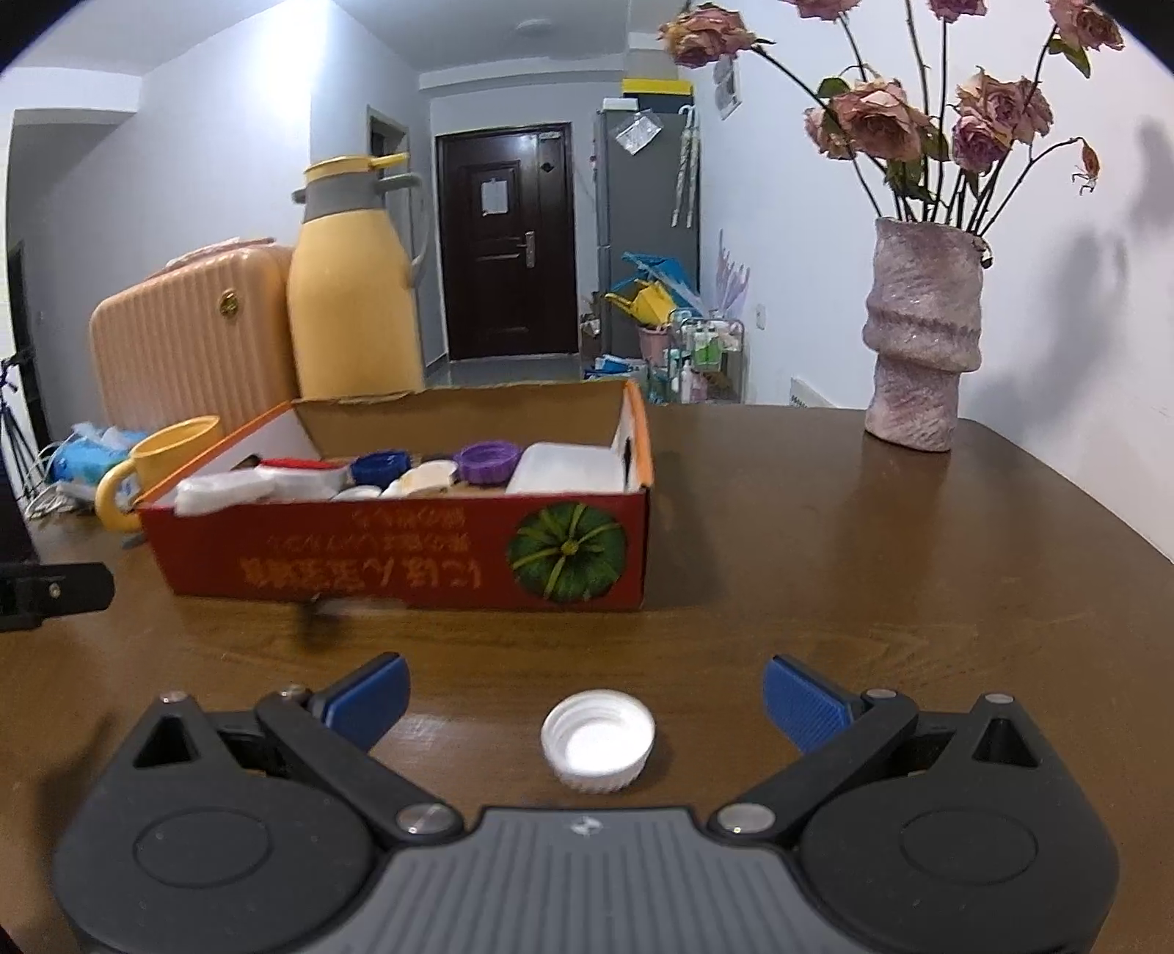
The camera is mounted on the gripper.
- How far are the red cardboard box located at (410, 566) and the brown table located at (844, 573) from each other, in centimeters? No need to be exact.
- ~25 cm
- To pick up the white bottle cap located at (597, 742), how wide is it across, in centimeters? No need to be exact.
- ~4 cm
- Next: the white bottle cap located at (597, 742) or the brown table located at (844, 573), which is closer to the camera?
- The white bottle cap
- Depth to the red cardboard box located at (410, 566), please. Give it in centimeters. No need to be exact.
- ~27 cm
